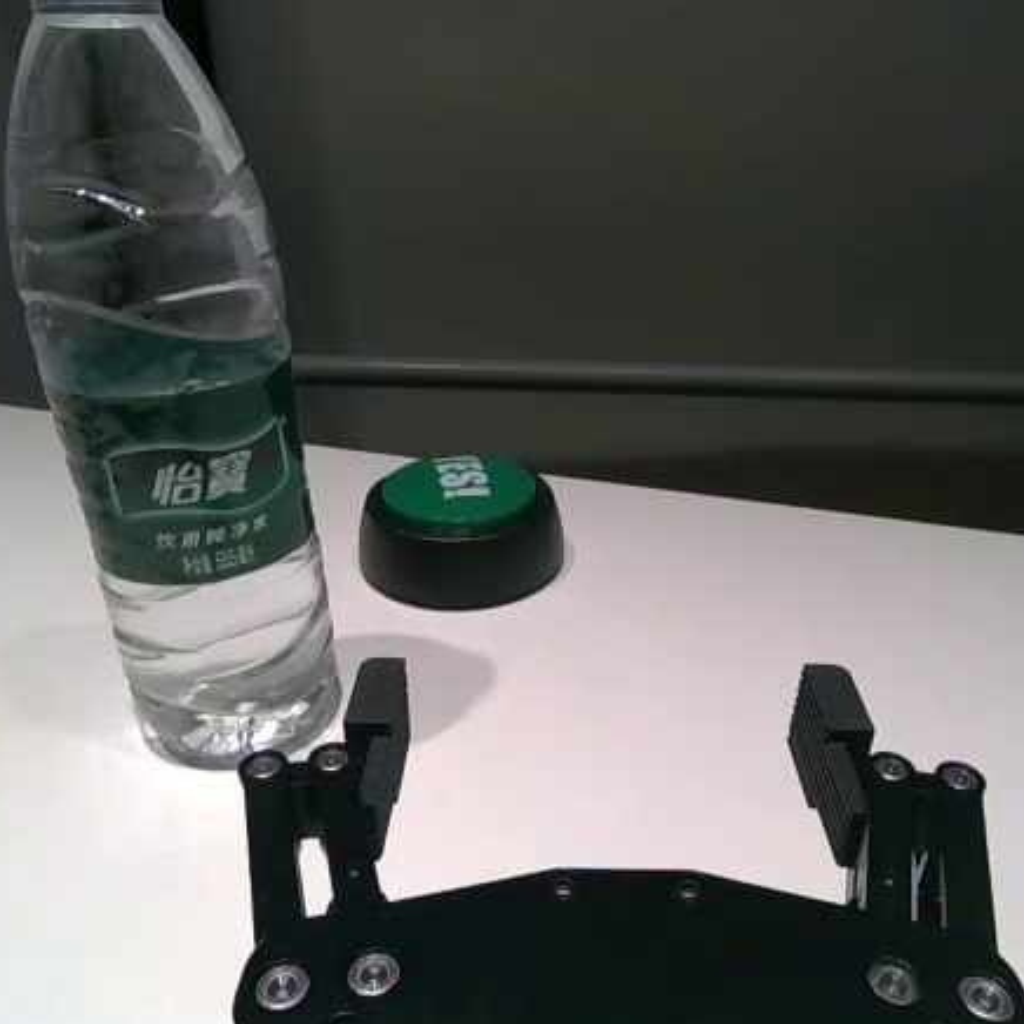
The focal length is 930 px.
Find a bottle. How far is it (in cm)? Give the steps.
Pixel: (146, 271)
Edge pixels: (51, 402), (290, 345)
Apparent size = √((290 - 51)² + (402 - 345)²) = 246 px
Actual size ≈ 5.8 cm
Depth = focal length × actual size / apparent size = 930 × 5.8 / 246 = 21.9 cm
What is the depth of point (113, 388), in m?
0.21
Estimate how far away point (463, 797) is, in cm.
26.8
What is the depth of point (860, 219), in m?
0.78
